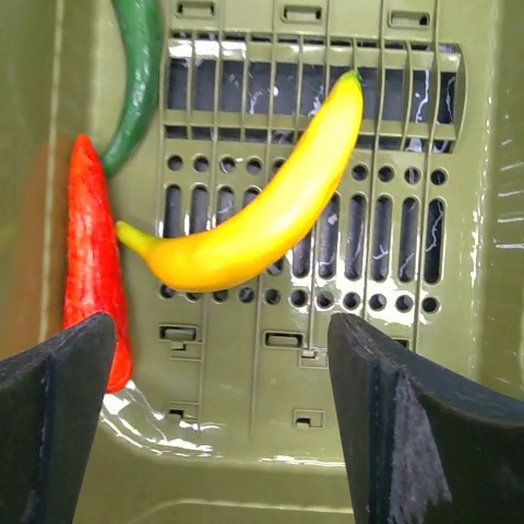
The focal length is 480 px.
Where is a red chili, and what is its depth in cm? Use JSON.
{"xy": [91, 263], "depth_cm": 25.5}
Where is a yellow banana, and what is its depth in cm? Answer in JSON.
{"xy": [264, 213], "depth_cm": 24.8}
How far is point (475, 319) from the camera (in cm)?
28.3
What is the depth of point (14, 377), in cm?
8.9
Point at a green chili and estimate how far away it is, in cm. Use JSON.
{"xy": [137, 76], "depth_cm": 26.1}
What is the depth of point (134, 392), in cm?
28.9
